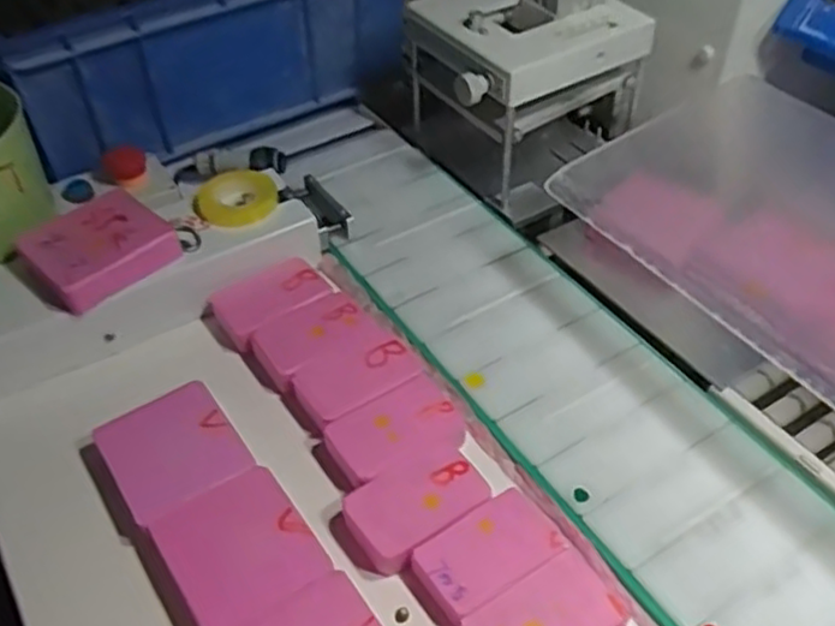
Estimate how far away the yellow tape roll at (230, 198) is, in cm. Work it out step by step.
Edges: (193, 200), (279, 200)
Real size ~ 5.9 cm
Size in pixels = 279 - 193 = 86 px
Focal length ~ 790 px
Distance = focal length * real size / size in pixels = 790 * 5.9 / 86 = 54.2 cm
